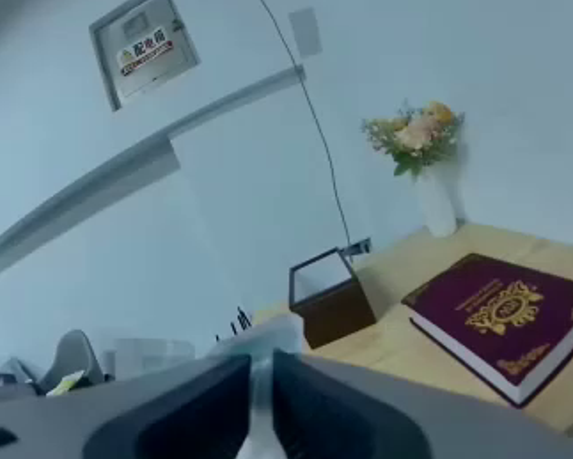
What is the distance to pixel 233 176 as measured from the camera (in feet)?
3.693

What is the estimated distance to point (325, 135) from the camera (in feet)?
3.651

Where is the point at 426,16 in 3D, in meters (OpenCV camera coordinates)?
(0.289, -0.417, 0.422)

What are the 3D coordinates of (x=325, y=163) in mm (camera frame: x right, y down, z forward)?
(170, -280, 1131)

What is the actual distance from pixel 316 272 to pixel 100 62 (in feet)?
4.659

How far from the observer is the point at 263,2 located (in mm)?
956

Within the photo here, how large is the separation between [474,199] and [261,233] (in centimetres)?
81.6

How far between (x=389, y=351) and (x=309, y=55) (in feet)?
3.744

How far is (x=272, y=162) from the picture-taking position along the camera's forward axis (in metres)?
1.125

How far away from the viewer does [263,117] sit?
1100 millimetres

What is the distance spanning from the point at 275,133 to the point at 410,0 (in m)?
0.748

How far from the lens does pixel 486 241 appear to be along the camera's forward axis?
1.644 feet

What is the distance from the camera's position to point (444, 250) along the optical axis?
55.9 centimetres

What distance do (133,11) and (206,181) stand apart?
102.1 centimetres

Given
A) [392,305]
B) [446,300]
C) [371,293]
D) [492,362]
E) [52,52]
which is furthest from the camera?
[52,52]

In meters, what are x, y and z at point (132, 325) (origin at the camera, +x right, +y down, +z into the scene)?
(-0.846, 0.543, 1.302)

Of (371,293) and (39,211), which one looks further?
(39,211)

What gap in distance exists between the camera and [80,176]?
1060mm

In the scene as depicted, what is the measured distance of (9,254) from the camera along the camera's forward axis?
1236 mm

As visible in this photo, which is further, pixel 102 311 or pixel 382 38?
pixel 102 311

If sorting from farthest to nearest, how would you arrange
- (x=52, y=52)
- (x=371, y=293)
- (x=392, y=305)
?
(x=52, y=52) > (x=371, y=293) > (x=392, y=305)

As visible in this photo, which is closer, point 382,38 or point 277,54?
point 382,38

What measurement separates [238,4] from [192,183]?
0.854 m
